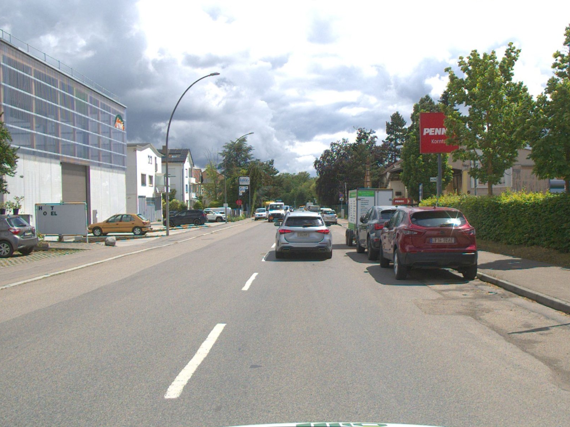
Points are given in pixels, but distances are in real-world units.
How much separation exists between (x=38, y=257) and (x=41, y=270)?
514 cm

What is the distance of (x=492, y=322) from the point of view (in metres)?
8.07

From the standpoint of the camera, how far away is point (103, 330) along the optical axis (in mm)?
7755

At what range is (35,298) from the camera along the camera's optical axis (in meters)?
11.2

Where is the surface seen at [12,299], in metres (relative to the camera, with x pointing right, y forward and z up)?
(-5.22, 11.28, -1.57)

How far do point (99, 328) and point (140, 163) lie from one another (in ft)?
225

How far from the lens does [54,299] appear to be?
35.9 feet

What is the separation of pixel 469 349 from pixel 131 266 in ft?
42.3

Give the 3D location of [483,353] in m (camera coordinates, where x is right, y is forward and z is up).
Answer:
(2.20, 6.26, -1.47)

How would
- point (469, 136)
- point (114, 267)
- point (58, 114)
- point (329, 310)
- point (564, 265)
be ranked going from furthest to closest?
point (58, 114) > point (469, 136) > point (114, 267) > point (564, 265) > point (329, 310)

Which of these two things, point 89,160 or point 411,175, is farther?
point 89,160

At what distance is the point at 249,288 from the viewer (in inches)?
460

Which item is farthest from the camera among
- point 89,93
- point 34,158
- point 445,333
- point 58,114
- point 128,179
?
point 128,179

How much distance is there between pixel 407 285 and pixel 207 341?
6150 millimetres

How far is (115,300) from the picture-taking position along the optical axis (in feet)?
34.5

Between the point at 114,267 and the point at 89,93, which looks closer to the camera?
the point at 114,267

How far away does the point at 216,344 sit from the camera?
695 cm

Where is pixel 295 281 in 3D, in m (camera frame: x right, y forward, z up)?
(0.23, 12.72, -1.43)

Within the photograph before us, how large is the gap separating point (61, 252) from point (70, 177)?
86.4 ft

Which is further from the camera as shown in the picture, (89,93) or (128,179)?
(128,179)

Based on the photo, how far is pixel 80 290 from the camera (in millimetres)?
12324

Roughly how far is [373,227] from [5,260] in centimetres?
1298

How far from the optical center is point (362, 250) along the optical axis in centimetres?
2052
